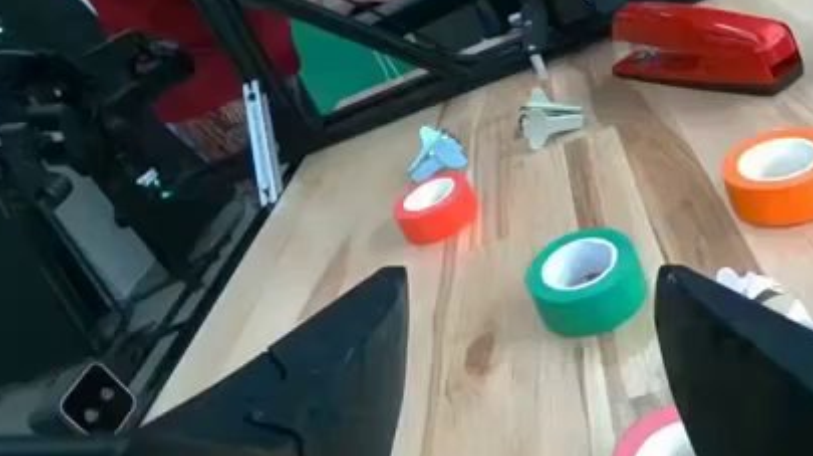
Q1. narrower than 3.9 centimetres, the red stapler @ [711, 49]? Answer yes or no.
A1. no

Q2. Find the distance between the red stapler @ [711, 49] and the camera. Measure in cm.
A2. 49.7

